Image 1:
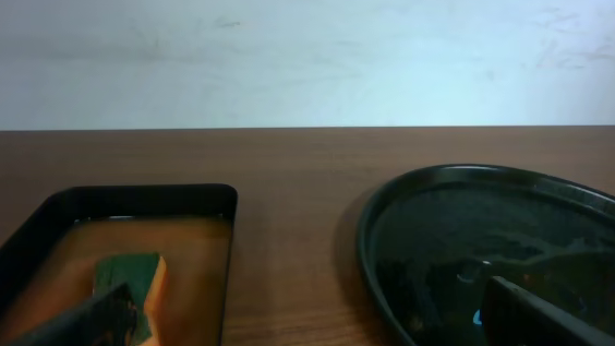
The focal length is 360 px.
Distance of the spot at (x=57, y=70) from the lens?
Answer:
54.4 cm
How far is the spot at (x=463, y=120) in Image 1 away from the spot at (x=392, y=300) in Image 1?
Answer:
47.4 cm
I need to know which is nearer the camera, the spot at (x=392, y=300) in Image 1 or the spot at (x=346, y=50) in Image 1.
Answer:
the spot at (x=392, y=300) in Image 1
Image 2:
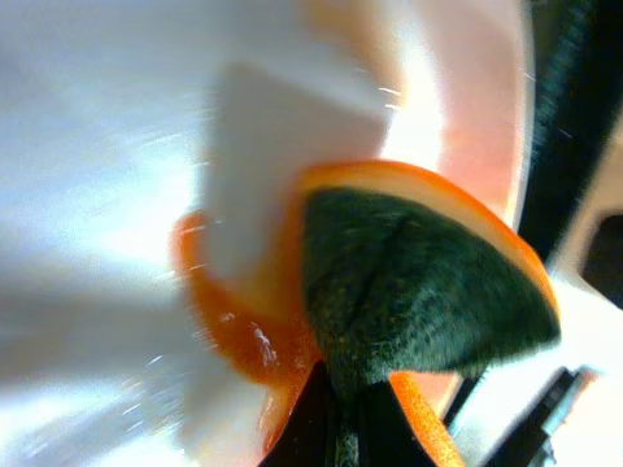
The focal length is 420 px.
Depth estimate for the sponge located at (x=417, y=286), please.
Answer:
7.5 cm
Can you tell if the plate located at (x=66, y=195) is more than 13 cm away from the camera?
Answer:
no
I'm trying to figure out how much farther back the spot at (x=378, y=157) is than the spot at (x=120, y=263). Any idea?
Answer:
2.1 cm
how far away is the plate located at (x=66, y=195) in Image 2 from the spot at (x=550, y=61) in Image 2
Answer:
14.9 cm
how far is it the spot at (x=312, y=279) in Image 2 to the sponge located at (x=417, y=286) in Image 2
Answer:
1.9 cm
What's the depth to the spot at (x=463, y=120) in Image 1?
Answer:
66.5 cm
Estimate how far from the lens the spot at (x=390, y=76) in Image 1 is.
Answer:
60.8 cm
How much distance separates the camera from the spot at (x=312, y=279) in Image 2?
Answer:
7.7 cm
